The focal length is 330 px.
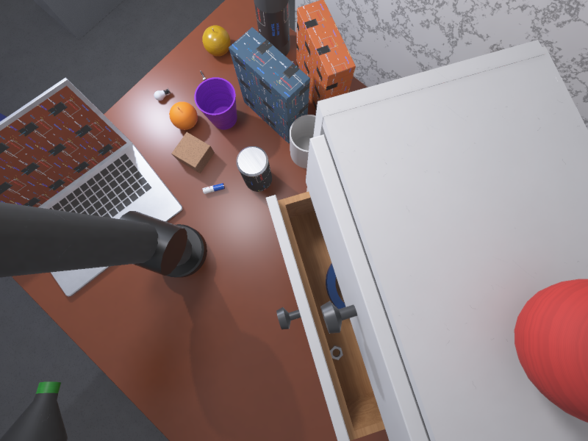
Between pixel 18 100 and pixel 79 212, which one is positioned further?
pixel 18 100

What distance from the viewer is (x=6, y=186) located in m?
0.687

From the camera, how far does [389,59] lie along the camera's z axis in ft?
3.508

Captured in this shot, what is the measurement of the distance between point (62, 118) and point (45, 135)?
0.048 m

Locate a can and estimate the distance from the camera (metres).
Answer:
(254,168), 0.669 metres

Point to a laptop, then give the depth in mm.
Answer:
[76, 167], 752 mm

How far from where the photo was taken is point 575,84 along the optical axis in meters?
0.731

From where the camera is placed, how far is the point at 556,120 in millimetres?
244

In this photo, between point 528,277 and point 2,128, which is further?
point 2,128

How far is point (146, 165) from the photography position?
0.787m

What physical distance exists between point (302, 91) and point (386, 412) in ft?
1.814

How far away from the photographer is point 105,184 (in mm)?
777

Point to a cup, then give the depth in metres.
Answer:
(217, 101), 0.802 metres

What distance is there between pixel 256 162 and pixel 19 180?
19.90 inches

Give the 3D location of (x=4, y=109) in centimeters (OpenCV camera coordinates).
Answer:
(-137.0, -52.4, 155.8)

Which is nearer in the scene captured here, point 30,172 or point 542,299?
point 542,299

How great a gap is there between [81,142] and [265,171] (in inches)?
16.32

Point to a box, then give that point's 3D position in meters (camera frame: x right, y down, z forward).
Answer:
(193,152), at (-0.232, -0.157, 0.760)

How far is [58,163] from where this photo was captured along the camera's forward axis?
72.1 cm

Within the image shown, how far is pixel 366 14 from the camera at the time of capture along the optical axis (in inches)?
38.90

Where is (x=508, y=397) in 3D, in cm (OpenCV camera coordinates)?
(13.6, 11.2, 20.9)
